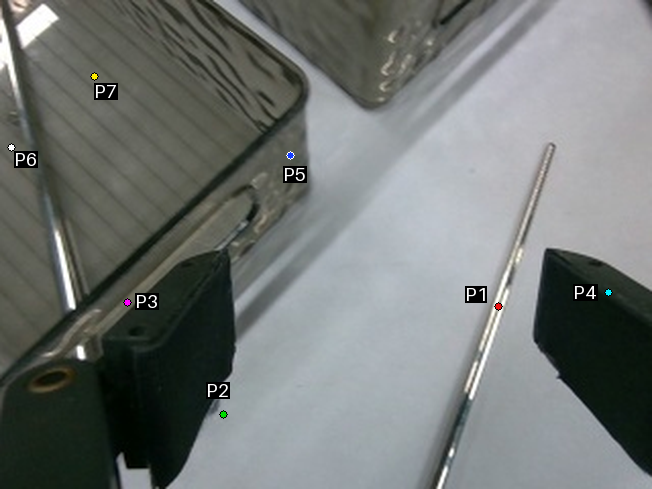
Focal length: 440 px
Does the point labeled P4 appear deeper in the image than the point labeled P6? no
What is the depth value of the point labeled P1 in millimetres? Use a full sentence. The estimated depth of the point labeled P1 from the camera is 196 millimetres.
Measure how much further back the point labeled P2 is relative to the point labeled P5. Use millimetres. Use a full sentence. From the camera, the point labeled P2 is more distant than the point labeled P5 by 27 millimetres.
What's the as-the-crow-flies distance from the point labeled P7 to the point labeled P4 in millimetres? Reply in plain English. Straight-line distance, the point labeled P7 to the point labeled P4: 242 millimetres.
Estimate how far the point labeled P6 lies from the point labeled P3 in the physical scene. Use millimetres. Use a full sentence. The point labeled P3 and the point labeled P6 are 146 millimetres apart.
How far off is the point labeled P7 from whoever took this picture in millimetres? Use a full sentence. Looking through the camera, the point labeled P7 is about 226 millimetres away.
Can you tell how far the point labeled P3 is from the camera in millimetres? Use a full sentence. From where the picture was taken, the point labeled P3 is about 126 millimetres away.
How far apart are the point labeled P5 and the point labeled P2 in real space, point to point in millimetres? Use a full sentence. The estimated distance from the point labeled P2 to the point labeled P5 is 111 millimetres.
